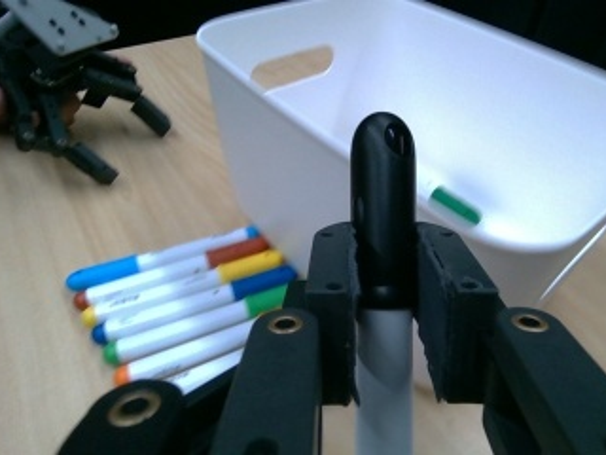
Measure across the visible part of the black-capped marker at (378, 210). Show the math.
Actual size ≈ 1.5 cm
Opposite edges: (353, 211), (413, 210)
Apparent size = √((413 - 353)² + (211 - 210)²) = 60 px
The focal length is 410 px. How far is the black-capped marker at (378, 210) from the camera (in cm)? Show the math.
Distance from the camera = focal length · actual size / apparent size = 410 · 1.5 / 60 = 10.2 cm
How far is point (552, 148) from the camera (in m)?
0.292
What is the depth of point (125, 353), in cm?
25.0
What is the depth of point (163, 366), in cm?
24.4
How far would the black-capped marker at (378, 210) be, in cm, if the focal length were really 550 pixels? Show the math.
Distance from the camera = focal length · actual size / apparent size = 550 · 1.5 / 60 = 13.8 cm
